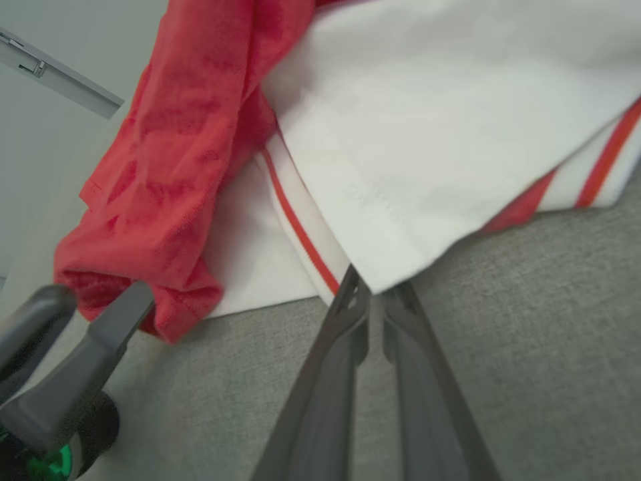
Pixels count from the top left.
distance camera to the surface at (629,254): 0.06 m
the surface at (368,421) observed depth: 0.09 m
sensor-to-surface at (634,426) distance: 0.06 m
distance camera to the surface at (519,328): 0.07 m
